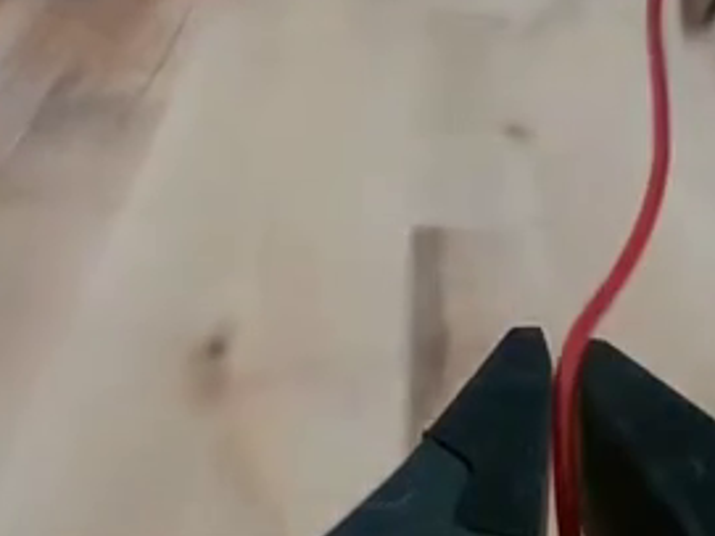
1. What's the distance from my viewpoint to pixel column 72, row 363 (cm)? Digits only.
23.1
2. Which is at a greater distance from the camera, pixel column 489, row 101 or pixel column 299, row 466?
pixel column 489, row 101
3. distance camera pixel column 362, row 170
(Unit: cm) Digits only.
29.3
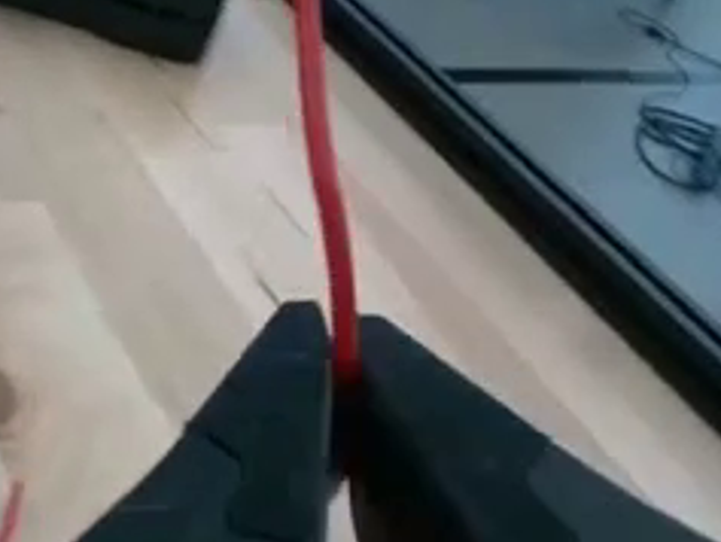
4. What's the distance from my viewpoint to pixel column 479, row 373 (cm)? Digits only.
32.1
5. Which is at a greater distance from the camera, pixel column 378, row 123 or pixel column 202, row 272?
pixel column 378, row 123
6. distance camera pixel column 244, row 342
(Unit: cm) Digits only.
28.8
